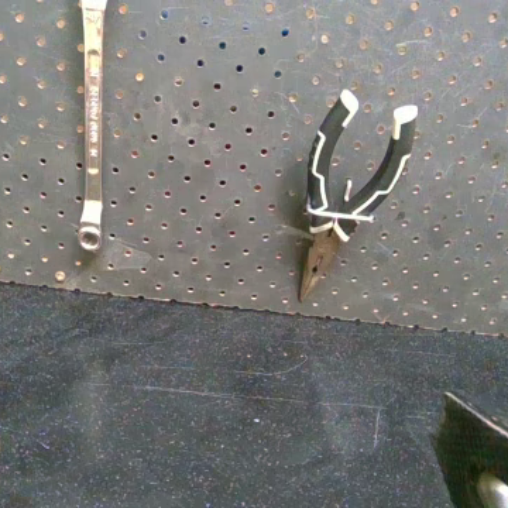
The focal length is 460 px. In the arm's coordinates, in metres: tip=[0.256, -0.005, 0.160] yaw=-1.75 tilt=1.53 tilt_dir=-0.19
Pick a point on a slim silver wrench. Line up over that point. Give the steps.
Slim silver wrench: pixel (95, 203)
Where the gripper would land: below the image
Offset right in the image: about -0.085 m
Offset up in the image: about 0.235 m
Image right, in the arm's axes = (cos(yaw), sin(yaw)) = (cos(-1.75), sin(-1.75)) = (-0.178, -0.984)
Image up, in the arm's axes = (-sin(yaw), cos(yaw)) = (0.984, -0.178)
Move = offset right * image right + offset up * image up = -0.085 * (-0.178, -0.984) + 0.235 * (0.984, -0.178) = (0.246, 0.042) m
New position = tip + move = (0.256, -0.005) + (0.246, 0.042) = (0.502, 0.037) m
Length of the move = sqrt(0.246^2 + 0.042^2) = 0.250 m
Lined up to begin with (within 0.02 m)? 0.250 >= 0.02, so no
